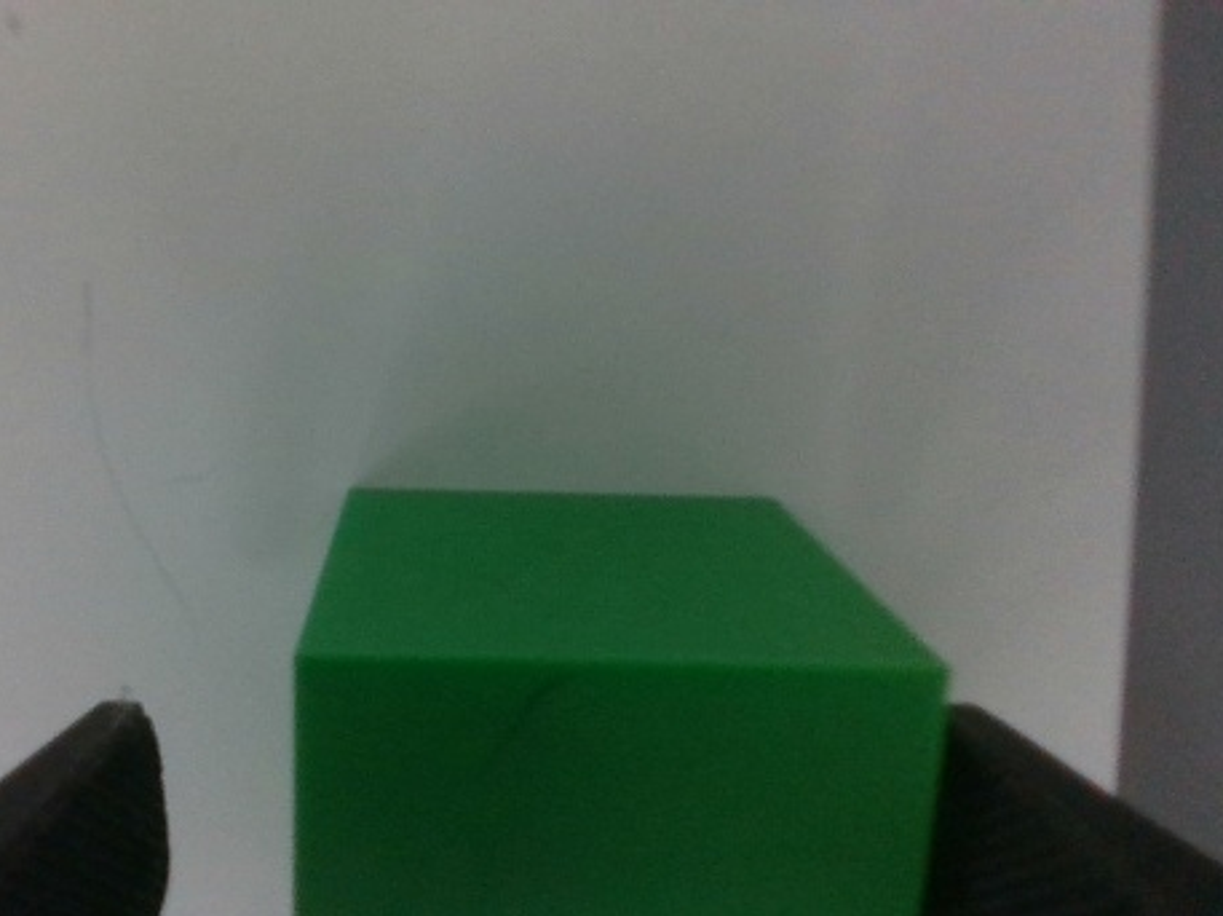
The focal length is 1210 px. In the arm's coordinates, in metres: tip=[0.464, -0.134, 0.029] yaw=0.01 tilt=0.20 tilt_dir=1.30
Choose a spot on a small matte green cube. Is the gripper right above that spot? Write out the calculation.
Small matte green cube: pixel (614, 724)
Going straight down, the gripper lands at: (522, 815)
Error right in the picture ≈ 0.004 m
Error up in the picture ≈ 0.018 m
Picture right, in the arm's axes = (cos(yaw), sin(yaw)) = (cos(0.01), sin(0.01)) = (1.000, 0.010)
Picture up, in the arm's axes = (-sin(yaw), cos(yaw)) = (-0.010, 1.000)
Move = error right · picture right + error up · picture up = 0.004 · (1.000, 0.010) + 0.018 · (-0.010, 1.000) = (0.004, 0.018) m
New position = tip + move = (0.464, -0.134) + (0.004, 0.018) = (0.468, -0.116) m
Length of the move = √(0.004² + 0.018²) = 0.018 m
Lined up (within 0.02 m)? 0.018 < 0.02, so yes
